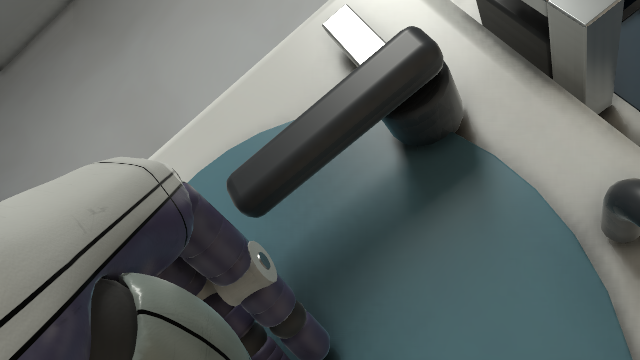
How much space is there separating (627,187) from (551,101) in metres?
0.065

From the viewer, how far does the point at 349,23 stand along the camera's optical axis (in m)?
0.224

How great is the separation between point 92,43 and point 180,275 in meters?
1.548

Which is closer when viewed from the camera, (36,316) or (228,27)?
(36,316)

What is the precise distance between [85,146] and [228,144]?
3.887ft

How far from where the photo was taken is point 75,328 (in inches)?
2.59

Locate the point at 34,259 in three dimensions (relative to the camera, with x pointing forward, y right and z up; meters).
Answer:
(0.067, -0.041, -0.011)

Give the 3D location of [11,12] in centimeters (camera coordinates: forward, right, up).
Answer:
(158.6, -104.1, 56.5)

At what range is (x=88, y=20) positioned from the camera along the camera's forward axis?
1.540 metres

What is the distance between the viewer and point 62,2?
163.8 centimetres

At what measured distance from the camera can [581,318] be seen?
146 millimetres

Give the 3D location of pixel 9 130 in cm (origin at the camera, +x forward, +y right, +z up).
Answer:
(150.5, -99.5, 15.9)

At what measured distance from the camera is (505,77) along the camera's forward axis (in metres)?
0.194

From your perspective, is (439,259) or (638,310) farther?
(439,259)

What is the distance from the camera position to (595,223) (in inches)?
6.28

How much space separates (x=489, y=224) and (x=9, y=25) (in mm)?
1909

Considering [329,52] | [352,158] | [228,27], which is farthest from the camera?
[228,27]

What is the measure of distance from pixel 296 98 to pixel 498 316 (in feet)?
0.468

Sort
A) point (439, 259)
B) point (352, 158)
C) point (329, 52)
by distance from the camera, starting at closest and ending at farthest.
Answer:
1. point (439, 259)
2. point (352, 158)
3. point (329, 52)

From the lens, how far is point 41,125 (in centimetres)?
142.6

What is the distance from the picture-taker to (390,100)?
0.167 metres

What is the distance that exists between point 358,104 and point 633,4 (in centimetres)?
16.0

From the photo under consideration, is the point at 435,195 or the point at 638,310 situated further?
the point at 435,195
